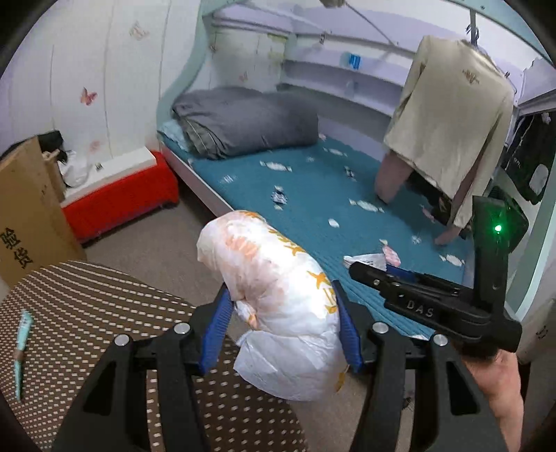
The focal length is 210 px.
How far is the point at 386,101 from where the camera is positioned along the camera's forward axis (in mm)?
1138

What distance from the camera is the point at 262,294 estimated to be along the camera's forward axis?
108 mm

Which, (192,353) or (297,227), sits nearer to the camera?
(192,353)

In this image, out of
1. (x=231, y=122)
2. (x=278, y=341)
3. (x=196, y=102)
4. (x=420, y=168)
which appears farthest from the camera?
(x=196, y=102)

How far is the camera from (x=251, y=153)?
117.4 cm

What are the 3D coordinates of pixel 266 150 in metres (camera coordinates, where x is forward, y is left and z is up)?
(1.237, 0.082, 0.499)

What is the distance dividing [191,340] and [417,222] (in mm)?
1116

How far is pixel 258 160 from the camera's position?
1126mm

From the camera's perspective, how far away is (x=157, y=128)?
1227mm

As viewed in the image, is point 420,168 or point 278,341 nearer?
point 278,341

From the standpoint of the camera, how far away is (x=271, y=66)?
1505 mm

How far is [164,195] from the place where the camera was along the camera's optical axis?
4.117 feet

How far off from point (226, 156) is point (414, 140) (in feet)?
2.93

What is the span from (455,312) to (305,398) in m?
0.11

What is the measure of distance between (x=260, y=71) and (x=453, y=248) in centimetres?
193.4

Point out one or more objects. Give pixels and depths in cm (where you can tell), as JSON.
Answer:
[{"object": "red storage box", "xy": [121, 197], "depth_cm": 101.4}, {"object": "teal pen", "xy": [22, 347]}, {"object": "blue bed mat", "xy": [312, 194], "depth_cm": 94.0}, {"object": "person", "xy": [497, 385]}, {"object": "cardboard box", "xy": [27, 208]}, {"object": "wrapper", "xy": [364, 259]}]

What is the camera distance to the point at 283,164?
1137mm

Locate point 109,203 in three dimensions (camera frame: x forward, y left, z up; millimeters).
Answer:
(960, 1011, 171)
